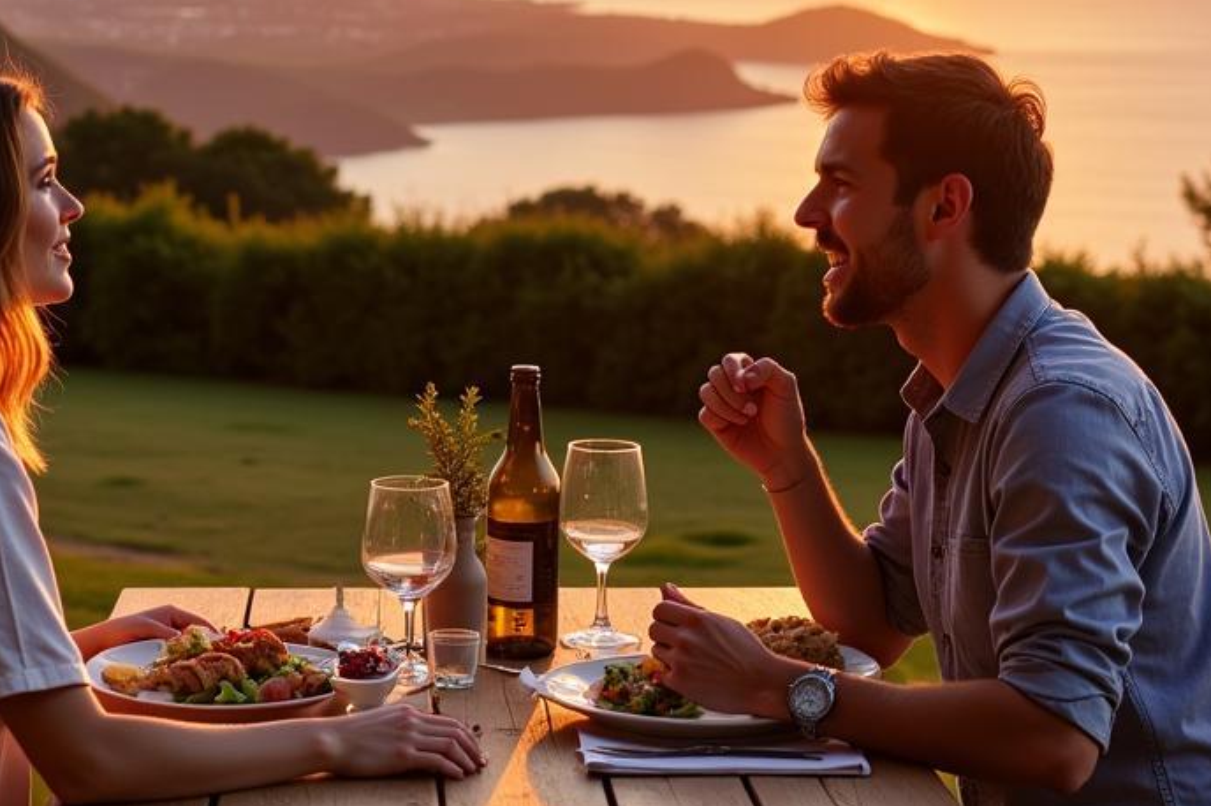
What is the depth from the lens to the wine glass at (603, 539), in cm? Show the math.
Opposite edges: (604, 439), (604, 654)
Real size across the line of sight ≈ 31.2 cm
Size in pixels = 654 - 439 = 215 px
Focal length ≈ 2160 px
Distance from the camera = focal length × real size / size in pixels = 2160 × 31.2 / 215 = 313.5 cm
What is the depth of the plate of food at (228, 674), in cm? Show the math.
Opposite edges: (90, 674), (334, 674)
Real size across the line of sight ≈ 31.5 cm
Size in pixels = 334 - 90 = 244 px
Distance from the camera = focal length × real size / size in pixels = 2160 × 31.5 / 244 = 278.9 cm
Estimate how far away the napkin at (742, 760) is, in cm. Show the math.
Opposite edges: (578, 752), (870, 771)
Real size across the line of sight ≈ 36.4 cm
Size in pixels = √((870 - 578)² + (771 - 752)²) = 293 px
Distance from the camera = focal length × real size / size in pixels = 2160 × 36.4 / 293 = 268.3 cm
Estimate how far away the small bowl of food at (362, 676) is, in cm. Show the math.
Opposite edges: (367, 643), (367, 709)
Real size across the line of sight ≈ 8.5 cm
Size in pixels = 709 - 643 = 66 px
Distance from the camera = focal length × real size / size in pixels = 2160 × 8.5 / 66 = 278.2 cm
